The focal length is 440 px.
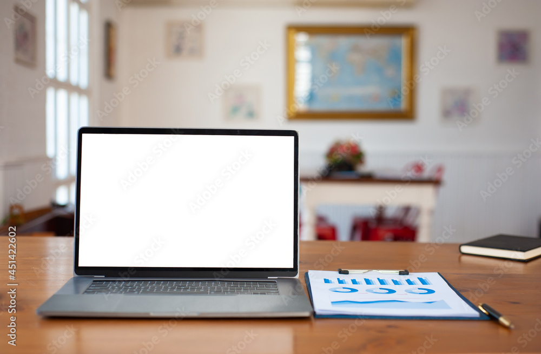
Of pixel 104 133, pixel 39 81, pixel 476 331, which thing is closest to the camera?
pixel 476 331

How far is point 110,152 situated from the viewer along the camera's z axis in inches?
32.8

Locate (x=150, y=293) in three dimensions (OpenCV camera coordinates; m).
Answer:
(-0.20, 0.20, 0.74)

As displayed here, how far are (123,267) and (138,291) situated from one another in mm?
84

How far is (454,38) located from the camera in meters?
4.79

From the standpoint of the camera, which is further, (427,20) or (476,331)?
(427,20)

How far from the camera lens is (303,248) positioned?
116cm

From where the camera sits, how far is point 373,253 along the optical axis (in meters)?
1.10

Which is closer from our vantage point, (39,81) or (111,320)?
(111,320)

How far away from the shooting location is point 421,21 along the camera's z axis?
4.77 m

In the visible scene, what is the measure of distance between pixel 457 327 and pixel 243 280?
0.37 meters

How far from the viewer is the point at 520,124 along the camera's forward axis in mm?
4844

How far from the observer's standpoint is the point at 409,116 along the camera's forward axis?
15.7 feet

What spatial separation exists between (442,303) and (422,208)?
2.58 meters

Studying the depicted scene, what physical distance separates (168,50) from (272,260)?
14.6 feet

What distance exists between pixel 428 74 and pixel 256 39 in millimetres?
1929

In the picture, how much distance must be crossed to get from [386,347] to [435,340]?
0.07 metres

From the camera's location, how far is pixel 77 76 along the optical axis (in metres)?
3.62

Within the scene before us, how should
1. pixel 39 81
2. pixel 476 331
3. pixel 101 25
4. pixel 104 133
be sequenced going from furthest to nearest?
pixel 101 25
pixel 39 81
pixel 104 133
pixel 476 331

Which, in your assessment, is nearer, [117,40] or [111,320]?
[111,320]

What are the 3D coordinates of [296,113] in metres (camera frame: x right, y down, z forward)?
(0.28, -0.70, 4.82)

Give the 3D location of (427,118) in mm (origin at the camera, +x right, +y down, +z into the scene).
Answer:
(1735, -645, 4824)

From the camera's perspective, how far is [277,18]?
15.7ft
